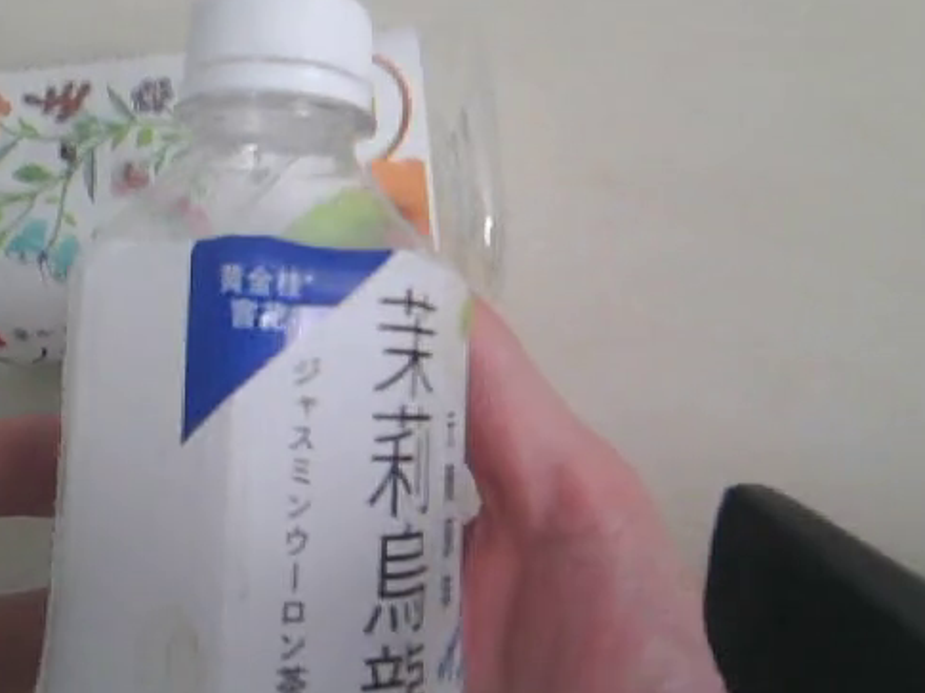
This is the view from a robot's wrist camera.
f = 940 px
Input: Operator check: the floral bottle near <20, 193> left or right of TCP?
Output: Left.
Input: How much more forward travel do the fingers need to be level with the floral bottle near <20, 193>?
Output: 0.090 m.
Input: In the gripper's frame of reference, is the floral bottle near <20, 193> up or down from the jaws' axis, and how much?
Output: Up: 0.024 m.
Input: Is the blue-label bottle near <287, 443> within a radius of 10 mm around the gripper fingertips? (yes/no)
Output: No.
